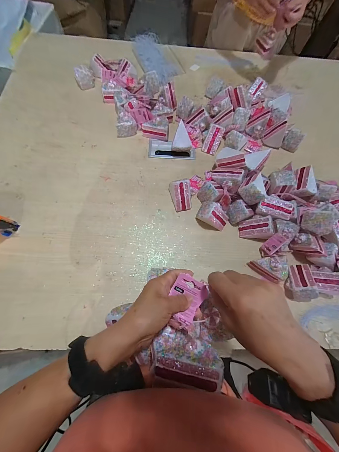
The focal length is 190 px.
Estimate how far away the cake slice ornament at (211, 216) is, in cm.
53.6
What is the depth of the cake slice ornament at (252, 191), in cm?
53.6
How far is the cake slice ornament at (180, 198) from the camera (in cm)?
55.2
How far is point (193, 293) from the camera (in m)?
0.282
